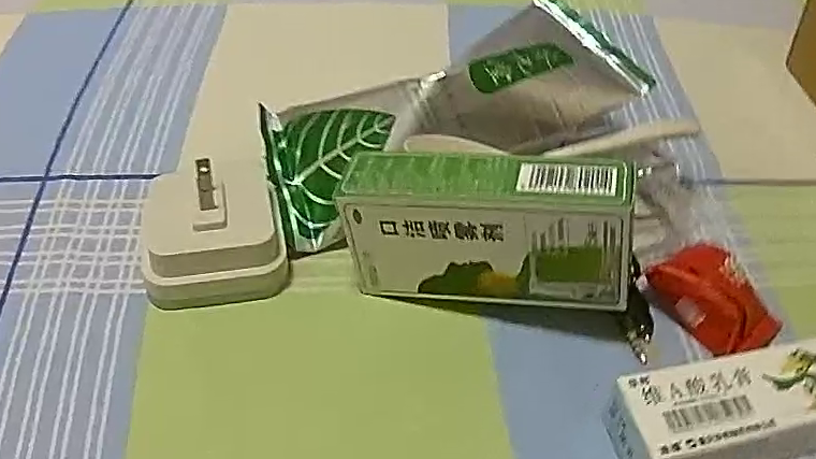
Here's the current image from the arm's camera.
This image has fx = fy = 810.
1. Along the image's horizontal, which way should someone push the red sachet at (709, 301) to move it toward the white plug adapter, left or right? Answer in JSON.
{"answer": "left"}
2. Which half, bottom or top, does the white plug adapter occupy after the frame is given a three-quarter turn clockwise? Answer in JSON.
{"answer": "bottom"}
